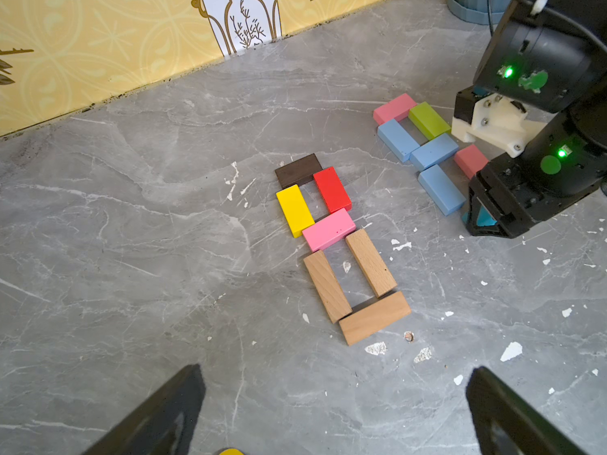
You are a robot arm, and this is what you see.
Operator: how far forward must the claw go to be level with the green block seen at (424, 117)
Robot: 34.5 centimeters forward.
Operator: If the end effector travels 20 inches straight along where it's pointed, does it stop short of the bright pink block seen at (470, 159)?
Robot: no
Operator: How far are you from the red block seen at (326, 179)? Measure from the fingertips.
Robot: About 28.2 centimeters straight-line.
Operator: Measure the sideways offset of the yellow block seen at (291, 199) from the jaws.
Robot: Something like 4.9 centimeters left.
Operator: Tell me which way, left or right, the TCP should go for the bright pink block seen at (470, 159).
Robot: It's right for the bright pink block seen at (470, 159).
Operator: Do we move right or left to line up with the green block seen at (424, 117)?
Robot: From what I can see, right.
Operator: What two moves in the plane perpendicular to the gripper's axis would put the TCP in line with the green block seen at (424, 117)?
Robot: Aligning the claw with the green block seen at (424, 117) in the tool frame takes 13.2 centimeters right and 4.3 centimeters up.
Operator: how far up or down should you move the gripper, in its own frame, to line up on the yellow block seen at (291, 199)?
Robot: The TCP, moving up or down in the tool frame to center on the yellow block seen at (291, 199), needs to go 4.1 centimeters down.
